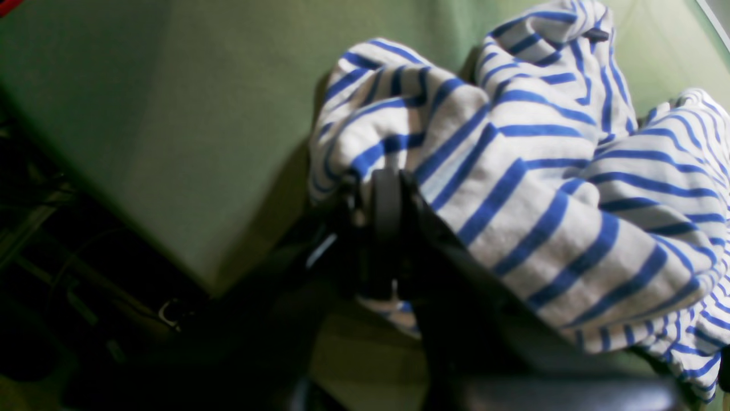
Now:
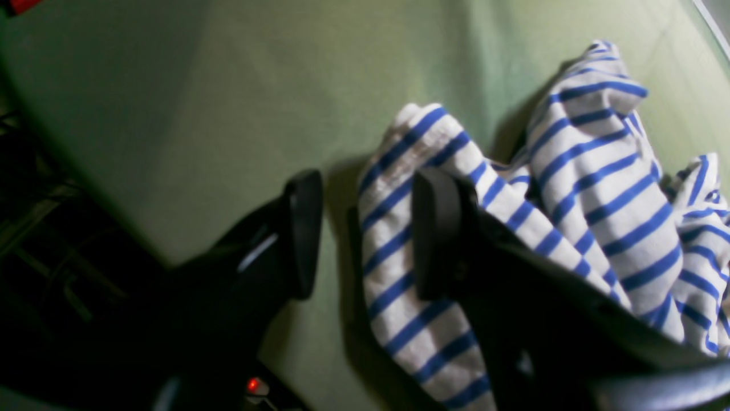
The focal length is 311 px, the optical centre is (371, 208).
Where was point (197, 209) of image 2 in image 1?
[176, 184]
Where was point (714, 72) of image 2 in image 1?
[693, 30]
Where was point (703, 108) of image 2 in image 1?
[683, 66]
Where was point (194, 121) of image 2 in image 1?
[167, 100]
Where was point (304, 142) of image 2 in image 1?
[278, 116]
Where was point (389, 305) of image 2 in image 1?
hidden
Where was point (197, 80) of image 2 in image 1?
[168, 61]
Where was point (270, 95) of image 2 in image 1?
[241, 72]
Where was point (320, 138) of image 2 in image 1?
[294, 112]
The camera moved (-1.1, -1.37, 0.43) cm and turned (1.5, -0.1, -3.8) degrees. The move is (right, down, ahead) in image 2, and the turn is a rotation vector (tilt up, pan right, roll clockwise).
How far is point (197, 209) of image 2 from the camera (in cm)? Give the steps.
In image 1: (176, 184)
Lens distortion: small
Without the rotation = (176, 184) rotated by (-1.5, 0.1, 3.8) degrees = (179, 179)
Disparity in y = 179 - 209 = -30 px
Pixels from centre = 179 - 208 = -29 px
Depth = (focal length * move down - pixels from centre * move ahead) / disparity = (311 * (-1.37) - (-29) * 0.43) / (-30) = (-426.07 - (-12.47)) / (-30) = -413.6 / (-30) = 13.8 cm
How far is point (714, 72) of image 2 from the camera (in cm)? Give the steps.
In image 1: (693, 30)
Lens distortion: too large to triangulate
Estimated depth: about 34.8 cm
